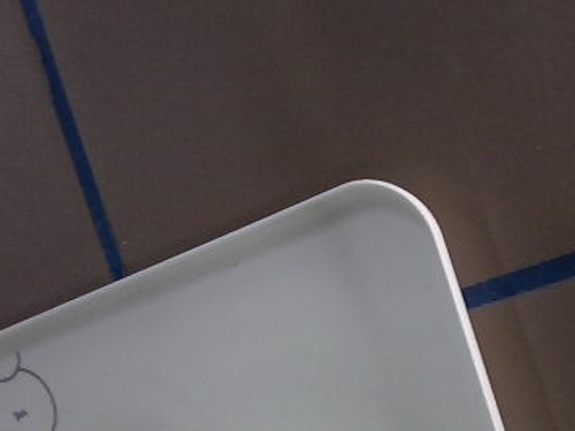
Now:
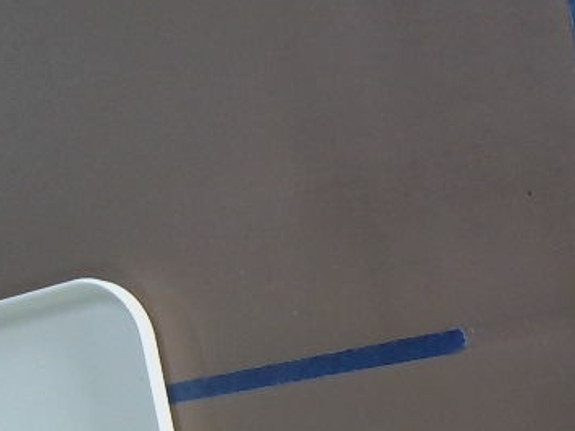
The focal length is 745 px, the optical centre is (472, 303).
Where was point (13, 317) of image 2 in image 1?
[263, 241]
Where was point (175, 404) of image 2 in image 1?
[469, 310]
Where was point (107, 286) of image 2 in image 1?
[384, 185]
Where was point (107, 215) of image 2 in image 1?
[364, 109]
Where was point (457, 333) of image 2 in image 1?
out of view
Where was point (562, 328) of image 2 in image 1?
out of view
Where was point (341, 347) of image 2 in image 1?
out of view
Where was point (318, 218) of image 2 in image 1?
out of view
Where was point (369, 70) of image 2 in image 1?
out of view
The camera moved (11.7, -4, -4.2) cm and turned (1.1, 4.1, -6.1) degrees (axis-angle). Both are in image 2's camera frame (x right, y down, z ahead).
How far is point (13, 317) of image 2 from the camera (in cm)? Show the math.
Same point in image 1: (263, 241)
Lens distortion: small
Without the rotation = (263, 241) rotated by (-1.1, -4.1, 6.1) degrees = (212, 229)
Disparity in x = 212 - 13 = 199 px
Pixels from centre = 212 - 472 = -260 px
Depth = (focal length * move right - pixels from centre * move ahead) / disparity = (745 * 11.7 - (-260) * (-4.2)) / 199 = (8716.5 - 1092) / 199 = 7624.5 / 199 = 38.3 cm
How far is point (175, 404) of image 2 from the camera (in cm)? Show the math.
Same point in image 1: (469, 310)
Lens distortion: small
Without the rotation = (469, 310) rotated by (-1.1, -4.1, 6.1) degrees = (414, 321)
Disparity in x = 414 - 175 = 239 px
Pixels from centre = 414 - 472 = -58 px
Depth = (focal length * move right - pixels from centre * move ahead) / disparity = (745 * 11.7 - (-58) * (-4.2)) / 239 = (8716.5 - 243.6) / 239 = 8472.9 / 239 = 35.5 cm
